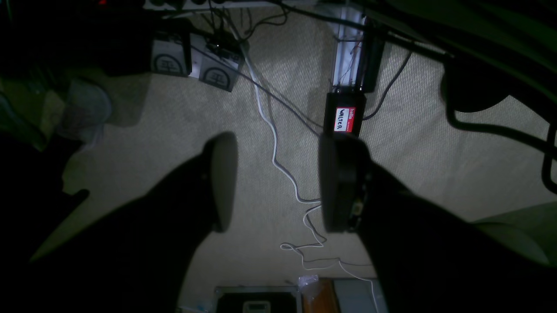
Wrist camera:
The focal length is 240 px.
How far back from the lens is the floor seen at [173, 130]? Reply in plain English.
The floor seen at [173, 130] is at a depth of 31.2 in.

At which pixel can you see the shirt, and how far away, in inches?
I can't see the shirt here.

